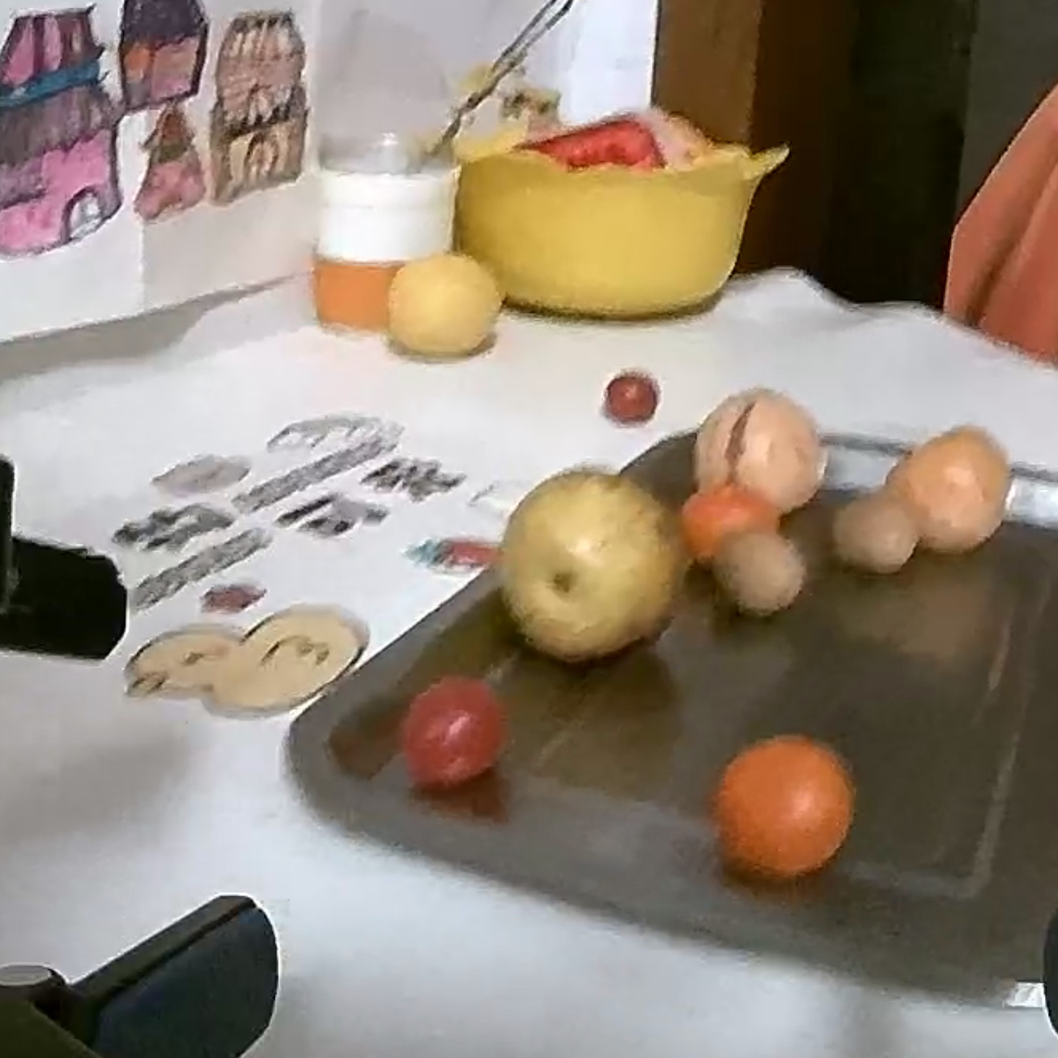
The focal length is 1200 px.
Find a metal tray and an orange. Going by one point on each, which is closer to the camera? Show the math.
Metal tray: at (995, 699), depth: about 33.4 cm
Orange: at (783, 799), depth: about 24.6 cm
Depths: 24.6 < 33.4
Closer to the camera: orange
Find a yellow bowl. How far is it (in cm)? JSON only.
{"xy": [614, 245], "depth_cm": 65.2}
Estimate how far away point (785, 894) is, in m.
0.247
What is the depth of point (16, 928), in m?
0.221
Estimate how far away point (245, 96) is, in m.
0.558
